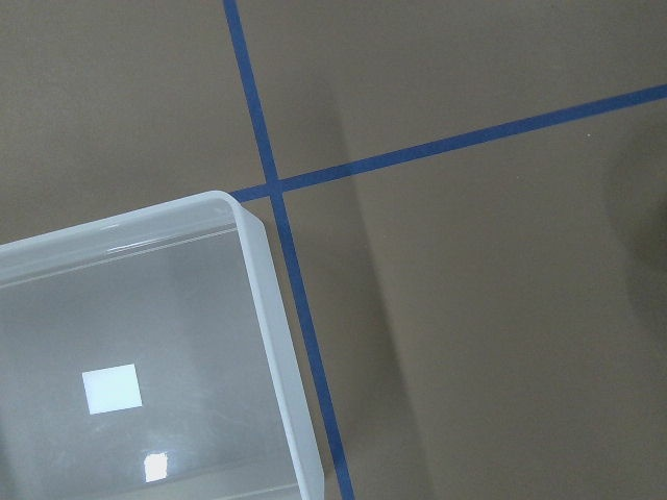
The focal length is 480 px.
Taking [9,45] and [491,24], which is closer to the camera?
[491,24]

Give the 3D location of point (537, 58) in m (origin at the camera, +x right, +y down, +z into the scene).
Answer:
(0.154, -0.147, 0.366)

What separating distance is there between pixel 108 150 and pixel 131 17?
10.8 centimetres

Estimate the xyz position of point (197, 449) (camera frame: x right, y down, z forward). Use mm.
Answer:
(-111, 160, 393)

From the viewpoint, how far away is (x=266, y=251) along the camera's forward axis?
363 mm

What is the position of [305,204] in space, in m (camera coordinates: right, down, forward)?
(-0.022, -0.038, 0.381)

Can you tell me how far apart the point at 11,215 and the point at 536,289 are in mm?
425

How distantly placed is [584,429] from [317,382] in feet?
0.685

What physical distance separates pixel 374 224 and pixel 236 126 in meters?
0.134

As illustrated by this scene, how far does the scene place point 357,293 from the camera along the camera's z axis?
14.99 inches

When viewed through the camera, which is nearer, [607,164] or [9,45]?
[607,164]

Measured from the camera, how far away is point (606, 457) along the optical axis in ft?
1.220

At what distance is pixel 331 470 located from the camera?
38.6cm

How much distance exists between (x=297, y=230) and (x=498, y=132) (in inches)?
6.75

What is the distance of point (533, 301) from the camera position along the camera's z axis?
372 mm

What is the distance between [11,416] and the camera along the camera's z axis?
0.403 m

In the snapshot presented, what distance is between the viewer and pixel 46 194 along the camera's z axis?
0.395 metres

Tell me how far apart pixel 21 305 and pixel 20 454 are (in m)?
0.126

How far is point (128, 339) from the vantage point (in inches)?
15.51

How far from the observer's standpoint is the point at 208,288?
0.388m
